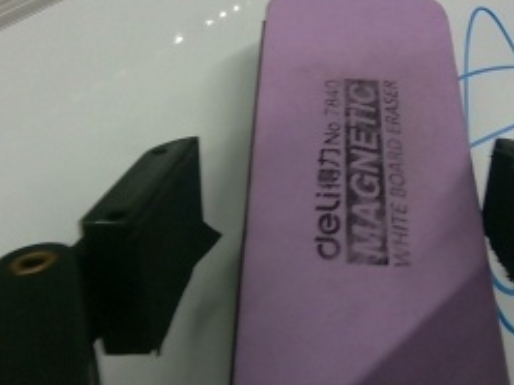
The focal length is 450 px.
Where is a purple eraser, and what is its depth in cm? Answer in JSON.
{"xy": [367, 311], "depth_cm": 7.4}
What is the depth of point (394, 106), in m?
0.095
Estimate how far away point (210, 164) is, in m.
0.131
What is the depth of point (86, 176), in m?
0.128
